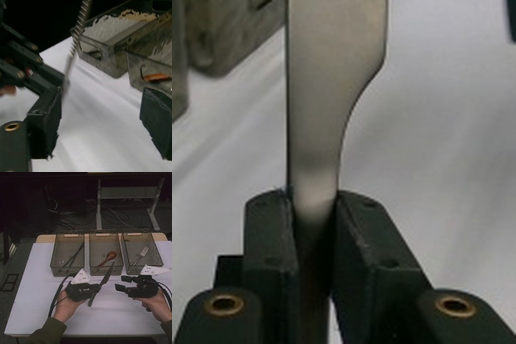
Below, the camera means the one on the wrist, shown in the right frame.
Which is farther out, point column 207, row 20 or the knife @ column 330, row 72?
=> point column 207, row 20
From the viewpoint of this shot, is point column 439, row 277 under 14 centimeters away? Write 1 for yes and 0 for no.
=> 0
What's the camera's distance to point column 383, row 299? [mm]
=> approx. 76 millimeters
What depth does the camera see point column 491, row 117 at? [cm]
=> approx. 32.2 centimeters
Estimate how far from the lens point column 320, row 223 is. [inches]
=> approx. 4.0 inches
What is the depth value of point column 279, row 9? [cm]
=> approx. 33.2 centimeters
